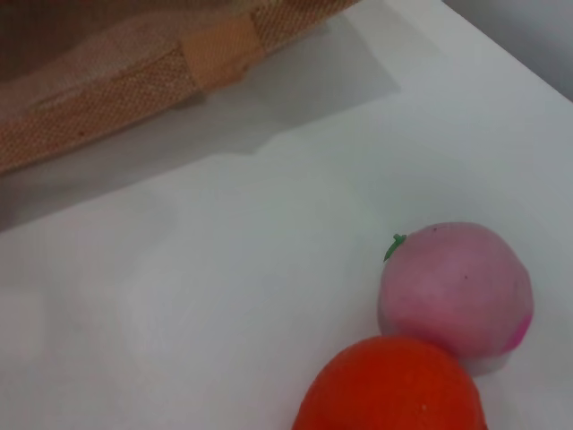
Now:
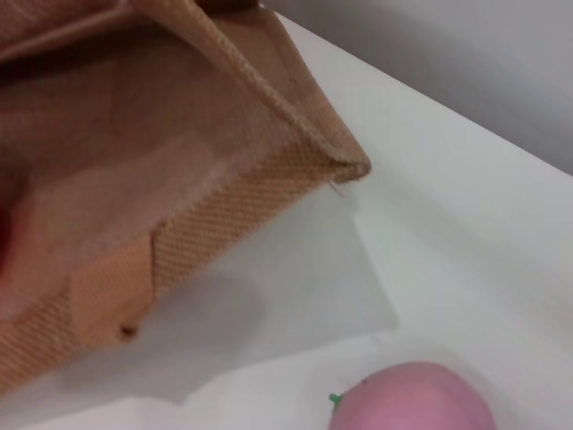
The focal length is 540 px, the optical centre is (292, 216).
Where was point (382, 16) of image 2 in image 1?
out of view
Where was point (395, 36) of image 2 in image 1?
out of view
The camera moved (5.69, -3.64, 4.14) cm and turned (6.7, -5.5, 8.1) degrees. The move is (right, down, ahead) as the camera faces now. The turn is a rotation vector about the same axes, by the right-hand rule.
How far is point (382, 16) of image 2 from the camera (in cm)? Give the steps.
In image 1: out of view, so can't triangulate
Depth ≈ 36.0 cm
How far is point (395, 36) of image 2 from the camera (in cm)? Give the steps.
In image 1: out of view, so can't triangulate
Depth ≈ 36.3 cm
